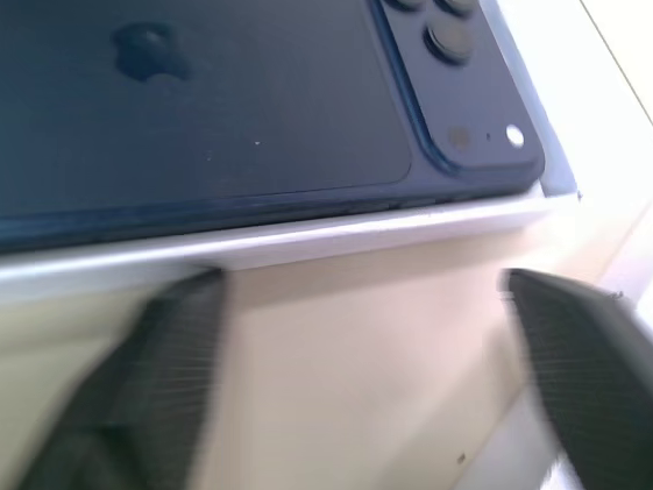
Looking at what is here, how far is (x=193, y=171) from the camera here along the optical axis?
8.5 cm

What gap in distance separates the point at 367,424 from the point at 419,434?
13mm

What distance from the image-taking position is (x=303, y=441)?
0.097 m

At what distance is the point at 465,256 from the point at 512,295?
37mm

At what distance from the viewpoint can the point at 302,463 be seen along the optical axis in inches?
3.73

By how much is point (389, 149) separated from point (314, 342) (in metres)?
0.048

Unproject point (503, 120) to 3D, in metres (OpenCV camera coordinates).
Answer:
(0.048, -0.034, 0.126)

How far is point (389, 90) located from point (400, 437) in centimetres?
8.3

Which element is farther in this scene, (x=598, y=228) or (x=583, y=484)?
(x=598, y=228)

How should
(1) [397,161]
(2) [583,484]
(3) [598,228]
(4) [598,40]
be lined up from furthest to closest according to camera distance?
(4) [598,40] > (3) [598,228] > (1) [397,161] > (2) [583,484]

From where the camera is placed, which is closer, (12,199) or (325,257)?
(12,199)

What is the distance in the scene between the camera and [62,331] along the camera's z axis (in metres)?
0.084

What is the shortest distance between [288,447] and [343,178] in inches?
2.26

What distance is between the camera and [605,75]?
21.4 cm

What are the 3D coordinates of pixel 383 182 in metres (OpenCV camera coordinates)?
(0.013, -0.014, 0.102)

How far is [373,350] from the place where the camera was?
110 mm

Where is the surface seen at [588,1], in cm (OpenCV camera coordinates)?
(13.3, -12.4, 23.3)

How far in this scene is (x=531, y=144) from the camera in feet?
0.414

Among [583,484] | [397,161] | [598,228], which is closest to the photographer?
[583,484]

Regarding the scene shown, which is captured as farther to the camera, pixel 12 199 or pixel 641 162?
pixel 641 162

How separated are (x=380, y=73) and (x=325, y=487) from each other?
0.097 m

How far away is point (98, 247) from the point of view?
78 millimetres

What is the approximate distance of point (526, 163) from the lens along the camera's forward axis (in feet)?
0.404
